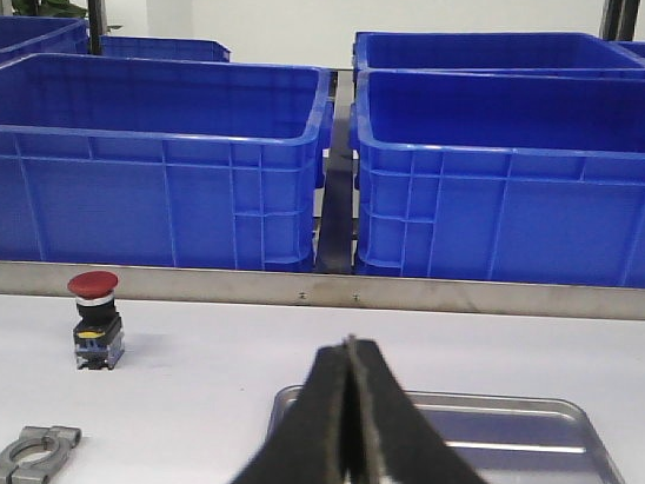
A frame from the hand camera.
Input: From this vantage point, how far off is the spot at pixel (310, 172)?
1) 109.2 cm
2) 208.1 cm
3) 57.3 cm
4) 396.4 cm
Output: 3
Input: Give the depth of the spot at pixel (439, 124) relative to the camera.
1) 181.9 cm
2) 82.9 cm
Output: 2
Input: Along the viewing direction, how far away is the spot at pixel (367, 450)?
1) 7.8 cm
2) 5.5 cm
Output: 1
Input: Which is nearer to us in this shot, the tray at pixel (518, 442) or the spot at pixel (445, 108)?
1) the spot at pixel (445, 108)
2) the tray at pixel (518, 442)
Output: 2
